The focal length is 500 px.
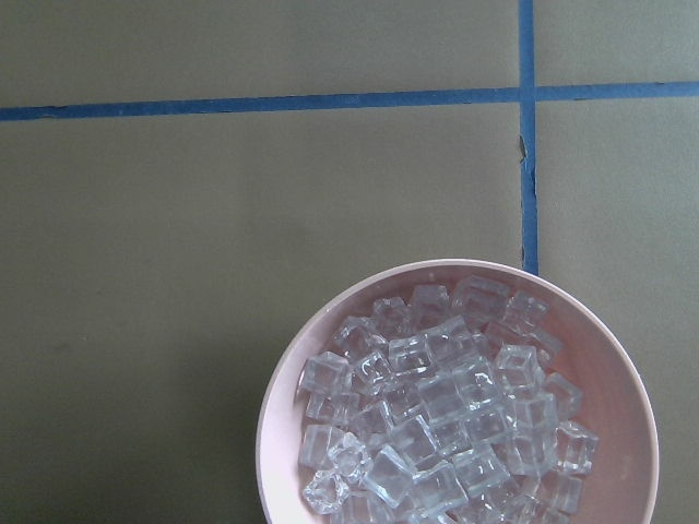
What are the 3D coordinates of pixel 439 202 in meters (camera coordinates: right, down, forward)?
(0.062, -0.041, 0.355)

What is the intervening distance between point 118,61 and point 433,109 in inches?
9.12

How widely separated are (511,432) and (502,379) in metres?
0.032

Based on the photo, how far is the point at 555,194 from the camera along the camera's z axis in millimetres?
351

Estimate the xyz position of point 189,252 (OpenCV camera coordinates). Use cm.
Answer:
(-11.7, -0.6, 36.6)

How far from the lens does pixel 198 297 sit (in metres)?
0.365

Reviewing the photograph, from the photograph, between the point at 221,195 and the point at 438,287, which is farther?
the point at 221,195

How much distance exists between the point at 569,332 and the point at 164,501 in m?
0.302

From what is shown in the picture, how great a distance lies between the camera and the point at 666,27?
346mm

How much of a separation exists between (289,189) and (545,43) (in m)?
0.206

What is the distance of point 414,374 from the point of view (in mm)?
303

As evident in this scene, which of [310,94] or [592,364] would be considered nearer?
[592,364]

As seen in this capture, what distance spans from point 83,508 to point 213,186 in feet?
0.836

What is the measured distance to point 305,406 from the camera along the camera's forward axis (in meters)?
0.314

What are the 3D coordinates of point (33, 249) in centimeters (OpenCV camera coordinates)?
(-23.4, -0.8, 37.2)

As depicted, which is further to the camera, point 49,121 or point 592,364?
point 49,121

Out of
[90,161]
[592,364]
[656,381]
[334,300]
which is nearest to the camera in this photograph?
[334,300]

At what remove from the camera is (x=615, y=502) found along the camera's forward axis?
0.273 m

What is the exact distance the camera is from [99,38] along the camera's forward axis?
0.370m

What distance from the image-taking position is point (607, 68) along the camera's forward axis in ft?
1.143

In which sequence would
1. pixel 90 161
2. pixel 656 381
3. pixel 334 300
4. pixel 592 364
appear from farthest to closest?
pixel 90 161 > pixel 656 381 > pixel 592 364 > pixel 334 300

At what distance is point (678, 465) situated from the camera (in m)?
0.346

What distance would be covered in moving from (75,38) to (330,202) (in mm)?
224
